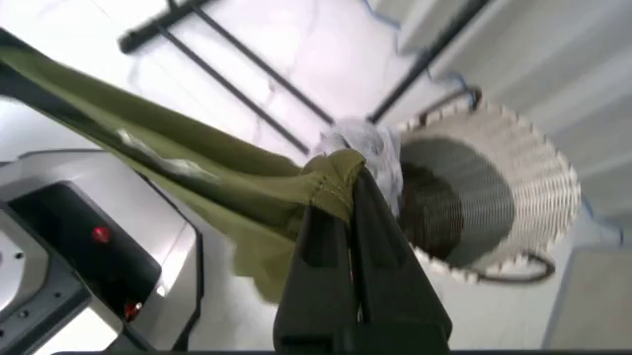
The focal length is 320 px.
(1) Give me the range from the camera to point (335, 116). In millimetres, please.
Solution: Around 1097 millimetres.
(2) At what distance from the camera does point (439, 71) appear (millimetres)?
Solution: Around 1216 millimetres.
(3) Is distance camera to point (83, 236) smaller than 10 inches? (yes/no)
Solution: No.
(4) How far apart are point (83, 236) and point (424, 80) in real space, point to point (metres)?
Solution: Around 1.190 metres.
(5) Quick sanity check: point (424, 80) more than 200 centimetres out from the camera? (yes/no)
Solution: No.
